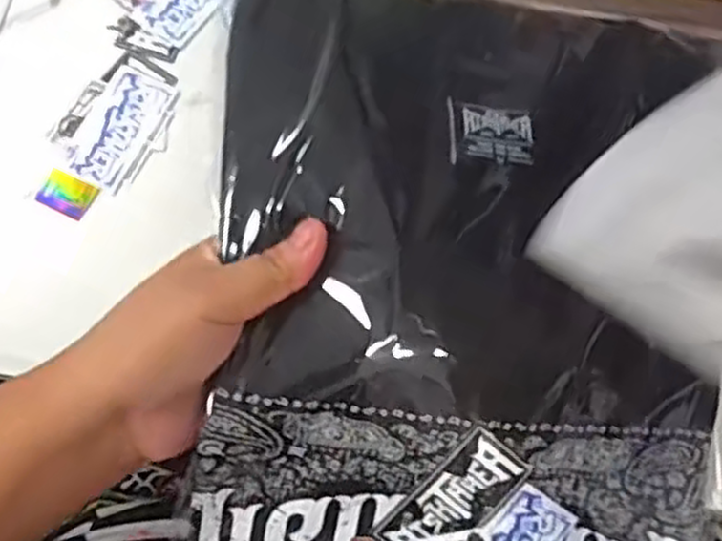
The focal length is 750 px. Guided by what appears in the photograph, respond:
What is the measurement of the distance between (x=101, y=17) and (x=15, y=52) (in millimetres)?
47

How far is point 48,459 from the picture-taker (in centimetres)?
25.8

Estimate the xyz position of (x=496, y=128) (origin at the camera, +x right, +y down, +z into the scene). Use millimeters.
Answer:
(54, -56, 308)

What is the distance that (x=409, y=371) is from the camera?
0.933 ft

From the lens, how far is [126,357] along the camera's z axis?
26.1cm

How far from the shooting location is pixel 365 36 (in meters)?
0.301

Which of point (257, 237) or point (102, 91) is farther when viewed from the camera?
point (102, 91)

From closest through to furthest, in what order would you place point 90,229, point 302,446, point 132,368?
point 132,368
point 302,446
point 90,229

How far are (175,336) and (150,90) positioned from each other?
17.9cm

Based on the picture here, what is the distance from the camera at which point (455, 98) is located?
30.8 centimetres

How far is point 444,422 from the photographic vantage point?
289mm

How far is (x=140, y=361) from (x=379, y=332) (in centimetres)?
8.7

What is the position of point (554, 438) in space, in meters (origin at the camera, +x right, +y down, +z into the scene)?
(0.078, 0.068, 0.302)

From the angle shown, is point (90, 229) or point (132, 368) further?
point (90, 229)

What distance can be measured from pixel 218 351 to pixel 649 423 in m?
0.183

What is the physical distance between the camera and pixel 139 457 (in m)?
0.274

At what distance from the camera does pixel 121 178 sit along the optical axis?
37.7 cm

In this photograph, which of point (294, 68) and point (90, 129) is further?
point (90, 129)

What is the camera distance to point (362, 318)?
0.931ft

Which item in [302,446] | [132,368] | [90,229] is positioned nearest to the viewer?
[132,368]

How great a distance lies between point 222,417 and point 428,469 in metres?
0.083

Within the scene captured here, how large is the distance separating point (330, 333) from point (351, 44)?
0.369 ft

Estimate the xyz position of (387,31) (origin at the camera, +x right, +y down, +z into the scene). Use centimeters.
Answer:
(1.0, -9.4, 30.6)
